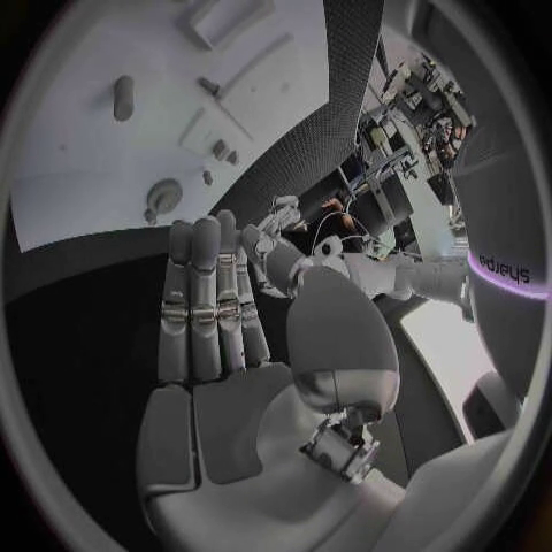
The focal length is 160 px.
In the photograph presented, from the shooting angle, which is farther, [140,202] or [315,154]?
[315,154]

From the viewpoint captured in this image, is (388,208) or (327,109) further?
(388,208)

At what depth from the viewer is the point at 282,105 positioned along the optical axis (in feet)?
0.633

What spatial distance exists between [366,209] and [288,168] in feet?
3.452

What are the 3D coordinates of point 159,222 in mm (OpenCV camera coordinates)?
(-231, -88, 263)

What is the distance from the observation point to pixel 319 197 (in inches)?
53.71

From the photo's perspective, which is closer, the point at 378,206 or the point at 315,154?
the point at 315,154

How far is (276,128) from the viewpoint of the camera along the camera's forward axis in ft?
0.787

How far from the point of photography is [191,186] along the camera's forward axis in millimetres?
245

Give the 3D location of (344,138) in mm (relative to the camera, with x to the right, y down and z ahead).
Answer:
(235, -354, 394)

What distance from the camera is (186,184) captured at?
231 mm

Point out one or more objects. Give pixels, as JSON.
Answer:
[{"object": "board", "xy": [92, 160]}]

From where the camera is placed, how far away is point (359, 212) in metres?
1.167

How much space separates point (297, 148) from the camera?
344 millimetres

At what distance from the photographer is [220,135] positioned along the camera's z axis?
0.609 feet

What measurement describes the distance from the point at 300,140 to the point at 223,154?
220 mm

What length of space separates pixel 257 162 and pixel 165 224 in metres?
0.231

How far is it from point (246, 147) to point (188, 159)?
0.110m
